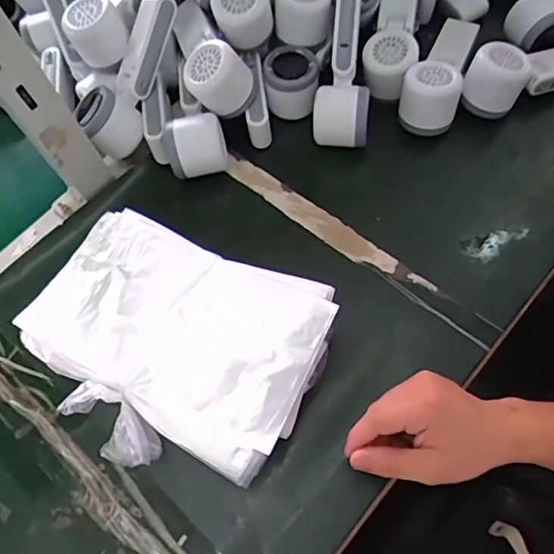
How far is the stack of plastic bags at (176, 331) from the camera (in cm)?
44.9
